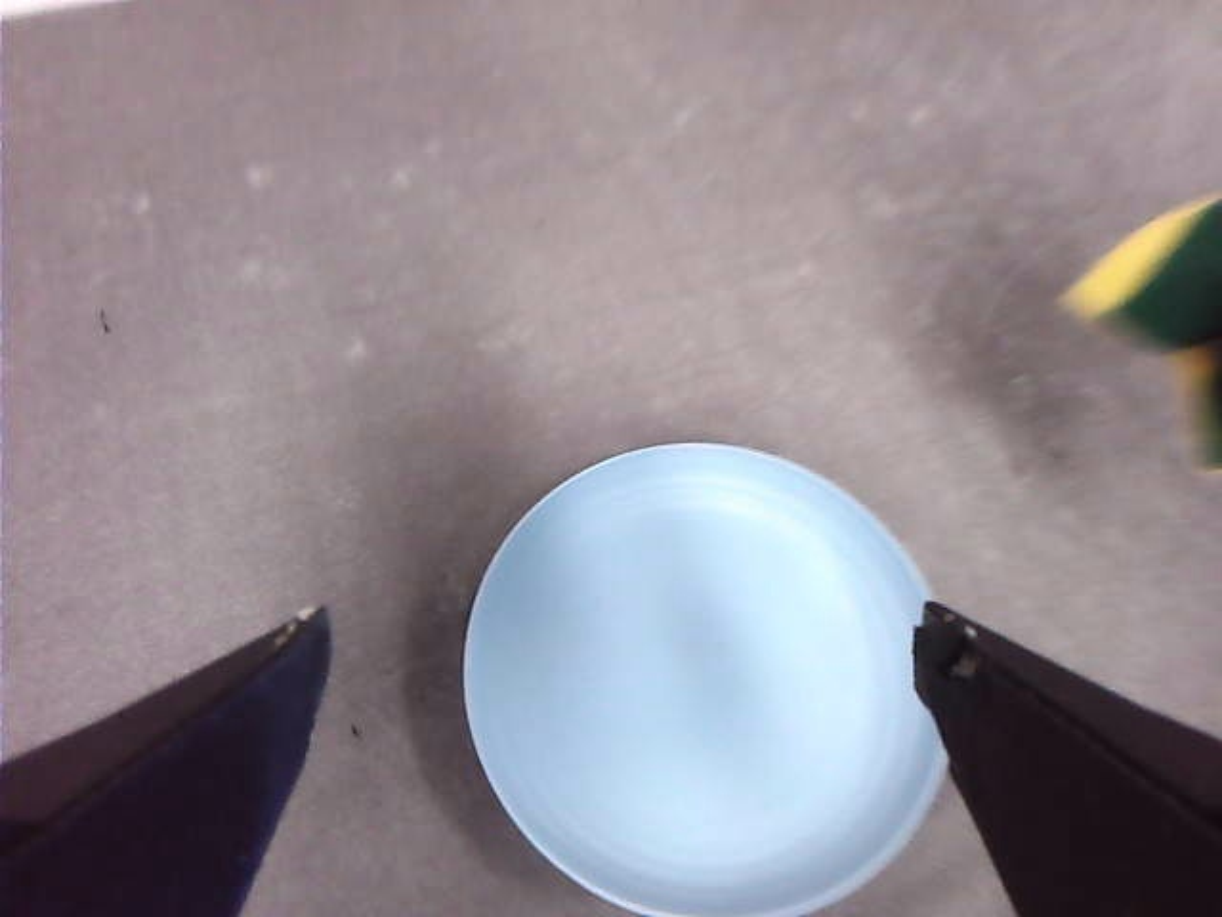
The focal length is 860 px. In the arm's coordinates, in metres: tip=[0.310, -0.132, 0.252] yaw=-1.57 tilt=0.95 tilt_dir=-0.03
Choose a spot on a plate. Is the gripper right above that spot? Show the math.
Plate: pixel (703, 681)
Going straight down, the gripper lands at: (600, 875)
Offset right in the picture ~ 0.044 m
Offset up in the picture ~ 0.078 m
Picture right, in the arm's axes = (cos(yaw), sin(yaw)) = (cos(-1.57), sin(-1.57)) = (0.001, -1.000)
Picture up, in the arm's axes = (-sin(yaw), cos(yaw)) = (1.000, 0.001)
Move = offset right * picture right + offset up * picture up = 0.044 * (0.001, -1.000) + 0.078 * (1.000, 0.001) = (0.078, -0.044) m
Target = tip + move = (0.310, -0.132) + (0.078, -0.044) = (0.388, -0.176) m
Length of the move = sqrt(0.078**2 + (-0.044)**2) = 0.090 m
Lined up (within 0.02 m)? 0.090 >= 0.02, so no
